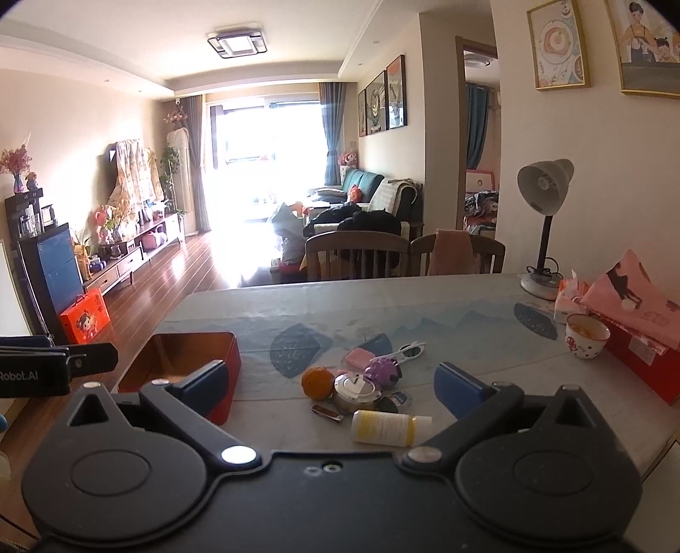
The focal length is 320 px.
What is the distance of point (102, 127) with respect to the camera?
2444 mm

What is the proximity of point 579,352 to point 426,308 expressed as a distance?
0.39m

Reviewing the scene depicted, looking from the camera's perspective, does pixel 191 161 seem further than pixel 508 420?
Yes

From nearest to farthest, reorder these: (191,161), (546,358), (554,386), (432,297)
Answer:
(554,386) < (546,358) < (432,297) < (191,161)

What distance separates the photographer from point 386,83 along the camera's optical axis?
8.936ft

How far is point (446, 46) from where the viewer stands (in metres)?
1.76

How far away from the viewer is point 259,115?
4.49 metres

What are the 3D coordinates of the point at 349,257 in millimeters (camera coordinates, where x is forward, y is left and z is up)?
(1398, -72, 147)

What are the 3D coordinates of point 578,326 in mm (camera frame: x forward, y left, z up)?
(530, -528, -75)

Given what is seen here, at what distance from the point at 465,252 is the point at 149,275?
325.9cm

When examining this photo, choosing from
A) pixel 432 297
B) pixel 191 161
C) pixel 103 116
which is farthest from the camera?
pixel 191 161

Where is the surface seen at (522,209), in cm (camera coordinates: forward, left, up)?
(115.5, -81.0, 35.1)

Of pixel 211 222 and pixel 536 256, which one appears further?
pixel 211 222

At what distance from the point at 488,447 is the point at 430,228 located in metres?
2.51

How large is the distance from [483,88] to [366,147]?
2.55m

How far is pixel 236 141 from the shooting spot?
15.111 ft

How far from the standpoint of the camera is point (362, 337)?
64.9cm

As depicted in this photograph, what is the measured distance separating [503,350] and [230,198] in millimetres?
4989

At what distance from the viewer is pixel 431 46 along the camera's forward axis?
5.805ft

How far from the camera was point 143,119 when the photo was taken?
10.823 ft

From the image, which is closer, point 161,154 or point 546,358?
point 546,358

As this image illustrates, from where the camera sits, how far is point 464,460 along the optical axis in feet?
0.17

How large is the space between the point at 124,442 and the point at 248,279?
313.3cm
